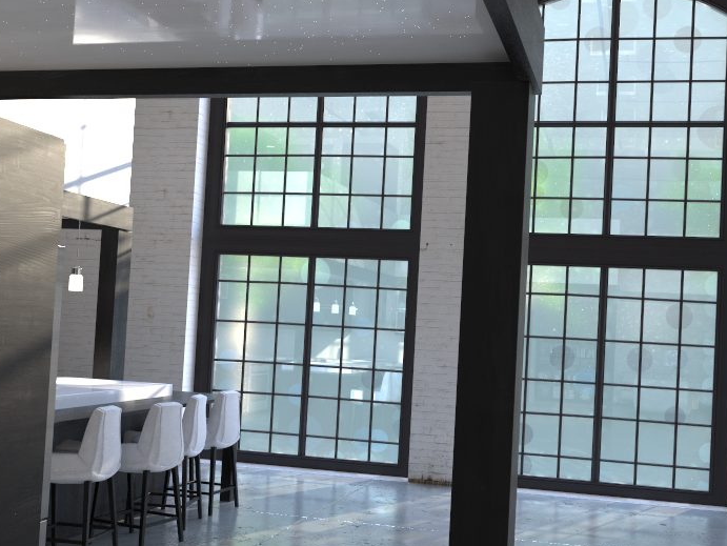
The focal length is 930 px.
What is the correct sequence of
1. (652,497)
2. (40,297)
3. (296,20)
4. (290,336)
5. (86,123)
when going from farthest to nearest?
(290,336), (652,497), (86,123), (40,297), (296,20)

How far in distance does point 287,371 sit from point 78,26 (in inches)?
294

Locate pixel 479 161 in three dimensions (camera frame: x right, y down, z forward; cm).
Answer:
(32, -30, 253)

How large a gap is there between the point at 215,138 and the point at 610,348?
4.73 metres

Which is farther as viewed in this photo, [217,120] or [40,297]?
[217,120]

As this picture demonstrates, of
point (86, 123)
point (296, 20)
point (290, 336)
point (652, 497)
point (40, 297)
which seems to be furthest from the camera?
point (290, 336)

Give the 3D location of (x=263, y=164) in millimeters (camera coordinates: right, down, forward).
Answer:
(-1067, -1160, 10097)

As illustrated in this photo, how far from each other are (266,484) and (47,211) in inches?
212

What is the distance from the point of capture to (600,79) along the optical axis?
360 inches

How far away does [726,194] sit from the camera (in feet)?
28.5

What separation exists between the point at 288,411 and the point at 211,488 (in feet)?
8.86

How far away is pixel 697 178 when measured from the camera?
29.0ft

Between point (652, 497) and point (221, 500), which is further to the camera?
point (652, 497)

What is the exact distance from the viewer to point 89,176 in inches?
290

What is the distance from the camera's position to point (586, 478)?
8.93 m

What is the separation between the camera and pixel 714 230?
8.75 m

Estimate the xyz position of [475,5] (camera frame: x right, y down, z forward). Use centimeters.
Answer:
(27, -63, 222)

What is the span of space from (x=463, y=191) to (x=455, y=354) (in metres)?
1.59

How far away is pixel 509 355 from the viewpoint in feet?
8.12

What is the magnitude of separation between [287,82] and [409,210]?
6.80 meters

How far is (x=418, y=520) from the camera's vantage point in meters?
7.29

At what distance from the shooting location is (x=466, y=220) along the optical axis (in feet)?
8.31
